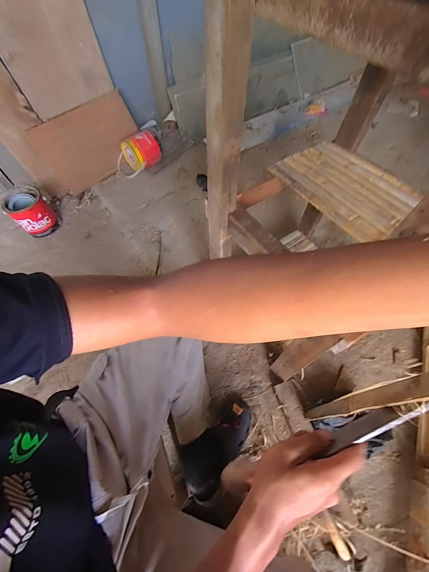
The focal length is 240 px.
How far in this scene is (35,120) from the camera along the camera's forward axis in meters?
1.078

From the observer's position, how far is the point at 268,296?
0.527 feet

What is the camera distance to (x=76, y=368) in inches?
33.31

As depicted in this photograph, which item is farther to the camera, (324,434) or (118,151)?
(118,151)

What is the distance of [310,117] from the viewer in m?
1.475

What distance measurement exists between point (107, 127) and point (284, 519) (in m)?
1.484

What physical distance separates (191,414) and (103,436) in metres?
0.234

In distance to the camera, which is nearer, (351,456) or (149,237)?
(351,456)

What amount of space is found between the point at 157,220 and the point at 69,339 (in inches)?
38.37

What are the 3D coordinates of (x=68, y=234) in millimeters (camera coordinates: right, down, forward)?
(-696, -247, 1159)

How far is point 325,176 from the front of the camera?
0.614 metres

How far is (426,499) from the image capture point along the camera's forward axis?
574 millimetres

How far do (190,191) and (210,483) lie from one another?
111.7 centimetres

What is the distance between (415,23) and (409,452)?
87.1cm

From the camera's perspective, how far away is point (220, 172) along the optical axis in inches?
18.04

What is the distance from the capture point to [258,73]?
142.5 cm

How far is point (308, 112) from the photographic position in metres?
1.486

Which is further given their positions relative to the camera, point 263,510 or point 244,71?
point 244,71

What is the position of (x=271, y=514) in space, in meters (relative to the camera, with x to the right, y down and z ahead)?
(0.059, 0.234, 0.249)

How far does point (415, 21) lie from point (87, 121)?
1330 millimetres

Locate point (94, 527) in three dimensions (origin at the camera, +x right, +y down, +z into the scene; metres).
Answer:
(-0.154, 0.308, 0.311)

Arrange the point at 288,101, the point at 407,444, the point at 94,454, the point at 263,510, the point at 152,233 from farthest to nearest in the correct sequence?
1. the point at 288,101
2. the point at 152,233
3. the point at 407,444
4. the point at 94,454
5. the point at 263,510

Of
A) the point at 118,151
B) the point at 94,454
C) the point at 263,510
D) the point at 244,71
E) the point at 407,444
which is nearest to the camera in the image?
the point at 263,510
